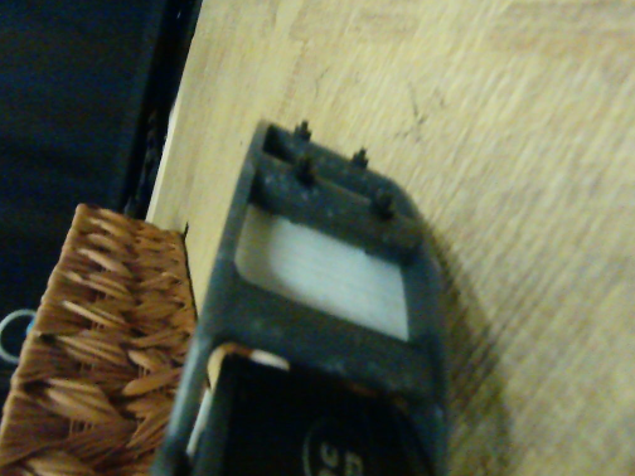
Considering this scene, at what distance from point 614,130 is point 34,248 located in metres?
0.664

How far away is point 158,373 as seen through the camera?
0.579 feet

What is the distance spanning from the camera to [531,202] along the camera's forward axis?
0.078m

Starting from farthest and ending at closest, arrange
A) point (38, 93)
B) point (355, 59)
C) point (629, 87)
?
point (38, 93) > point (355, 59) > point (629, 87)

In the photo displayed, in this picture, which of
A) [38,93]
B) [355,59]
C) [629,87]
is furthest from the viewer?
[38,93]

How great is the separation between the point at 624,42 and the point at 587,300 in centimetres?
4.4

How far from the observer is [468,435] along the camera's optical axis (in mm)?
82

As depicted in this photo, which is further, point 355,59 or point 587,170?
point 355,59

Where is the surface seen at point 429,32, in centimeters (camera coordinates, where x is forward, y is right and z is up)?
(11.0, 3.0, 5.7)

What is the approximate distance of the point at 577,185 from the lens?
7.2 centimetres

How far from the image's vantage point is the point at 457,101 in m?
0.097

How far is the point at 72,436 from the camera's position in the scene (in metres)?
0.135

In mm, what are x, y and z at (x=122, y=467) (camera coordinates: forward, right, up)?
(134, -70, -83)

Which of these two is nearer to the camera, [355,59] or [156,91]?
[355,59]

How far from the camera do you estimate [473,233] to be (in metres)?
0.087

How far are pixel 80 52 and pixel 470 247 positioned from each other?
1.916 feet

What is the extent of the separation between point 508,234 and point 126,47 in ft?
1.909

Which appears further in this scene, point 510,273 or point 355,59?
point 355,59

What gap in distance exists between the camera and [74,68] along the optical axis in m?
0.486

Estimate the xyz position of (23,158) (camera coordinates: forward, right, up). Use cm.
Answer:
(49.1, -40.7, 10.9)

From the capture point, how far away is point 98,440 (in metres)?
0.138

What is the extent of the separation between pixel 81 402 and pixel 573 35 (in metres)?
0.191
